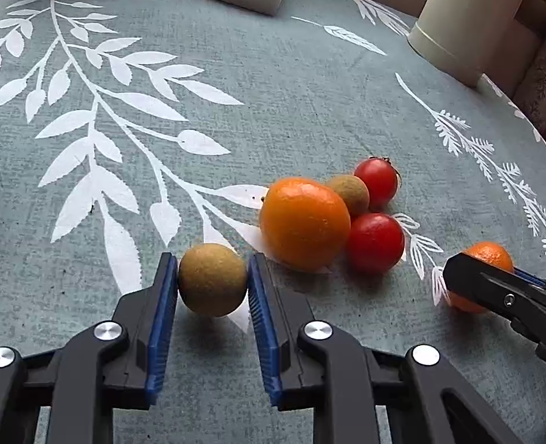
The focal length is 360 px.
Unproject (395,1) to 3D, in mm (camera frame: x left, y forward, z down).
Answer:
(-271, 594, -431)

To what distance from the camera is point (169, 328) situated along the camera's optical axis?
0.093 metres

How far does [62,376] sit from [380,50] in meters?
0.416

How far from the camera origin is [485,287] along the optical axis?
0.139m

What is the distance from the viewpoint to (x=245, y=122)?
21.6 cm

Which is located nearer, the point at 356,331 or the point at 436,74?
the point at 356,331

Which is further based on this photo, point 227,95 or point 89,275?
point 227,95

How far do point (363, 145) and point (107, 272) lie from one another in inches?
7.35

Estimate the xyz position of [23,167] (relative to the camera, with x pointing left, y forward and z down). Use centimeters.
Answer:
(12.3, 14.4, -2.4)

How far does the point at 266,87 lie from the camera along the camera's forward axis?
0.244m

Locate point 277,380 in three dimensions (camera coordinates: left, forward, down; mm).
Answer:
(-2, 73, 35)

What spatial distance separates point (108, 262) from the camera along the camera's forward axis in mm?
135

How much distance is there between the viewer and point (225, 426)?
11.1 cm

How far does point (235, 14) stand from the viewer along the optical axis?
0.307 metres

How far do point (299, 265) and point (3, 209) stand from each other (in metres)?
0.137

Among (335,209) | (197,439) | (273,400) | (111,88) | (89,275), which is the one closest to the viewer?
(273,400)

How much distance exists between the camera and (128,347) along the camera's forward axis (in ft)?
0.244

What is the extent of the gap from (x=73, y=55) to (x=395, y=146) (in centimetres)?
24.7

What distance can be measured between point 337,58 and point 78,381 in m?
0.327

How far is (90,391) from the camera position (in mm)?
56

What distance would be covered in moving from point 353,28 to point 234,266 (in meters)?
0.389

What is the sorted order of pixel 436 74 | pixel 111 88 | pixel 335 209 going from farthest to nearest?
pixel 436 74, pixel 111 88, pixel 335 209

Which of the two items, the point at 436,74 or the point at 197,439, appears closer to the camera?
the point at 197,439
